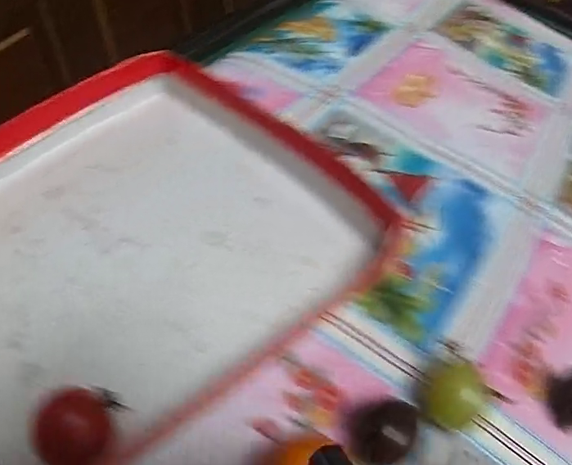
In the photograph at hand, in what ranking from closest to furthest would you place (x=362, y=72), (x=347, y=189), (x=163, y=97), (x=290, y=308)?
1. (x=290, y=308)
2. (x=347, y=189)
3. (x=163, y=97)
4. (x=362, y=72)

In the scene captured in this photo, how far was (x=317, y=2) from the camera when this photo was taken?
43.5 cm

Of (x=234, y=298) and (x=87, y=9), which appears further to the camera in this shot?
(x=87, y=9)

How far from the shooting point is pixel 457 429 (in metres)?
0.179

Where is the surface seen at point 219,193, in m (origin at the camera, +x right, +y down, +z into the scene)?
(-0.034, -0.021, 0.264)

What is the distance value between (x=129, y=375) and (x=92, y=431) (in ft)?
0.138

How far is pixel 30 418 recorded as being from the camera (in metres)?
0.175

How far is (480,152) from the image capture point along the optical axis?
31.0cm

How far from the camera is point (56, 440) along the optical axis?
0.150 metres

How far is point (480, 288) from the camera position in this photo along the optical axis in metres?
0.238

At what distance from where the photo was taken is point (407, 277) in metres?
0.240

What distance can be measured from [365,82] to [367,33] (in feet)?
0.254

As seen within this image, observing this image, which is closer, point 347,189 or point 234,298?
point 234,298

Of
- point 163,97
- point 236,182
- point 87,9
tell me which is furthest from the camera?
point 87,9

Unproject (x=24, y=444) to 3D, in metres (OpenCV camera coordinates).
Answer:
(-0.102, 0.084, 0.167)

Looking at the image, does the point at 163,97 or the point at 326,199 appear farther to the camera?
the point at 163,97

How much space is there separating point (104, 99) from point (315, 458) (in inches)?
10.31

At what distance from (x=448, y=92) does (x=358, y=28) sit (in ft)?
0.323

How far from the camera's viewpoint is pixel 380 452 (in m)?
0.166

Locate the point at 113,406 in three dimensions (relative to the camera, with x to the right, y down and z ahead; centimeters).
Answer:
(-6.8, 6.9, 18.3)

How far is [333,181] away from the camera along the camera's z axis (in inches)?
9.97

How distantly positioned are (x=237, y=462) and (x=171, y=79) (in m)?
0.239

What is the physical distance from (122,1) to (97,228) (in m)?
1.030
